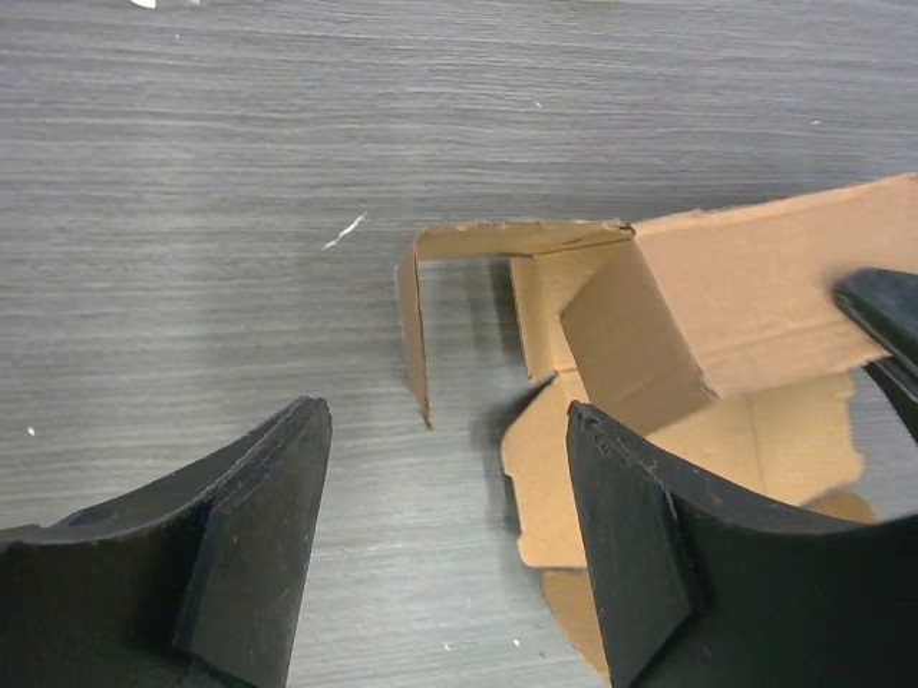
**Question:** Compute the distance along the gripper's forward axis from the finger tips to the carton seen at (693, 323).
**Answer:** 2.5 centimetres.

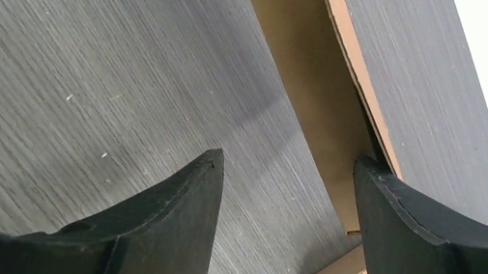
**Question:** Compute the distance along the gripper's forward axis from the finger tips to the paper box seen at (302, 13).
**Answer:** 2.0 centimetres.

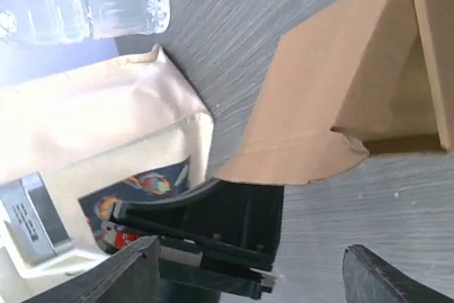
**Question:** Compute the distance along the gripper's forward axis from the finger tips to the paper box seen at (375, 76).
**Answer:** 7.2 centimetres.

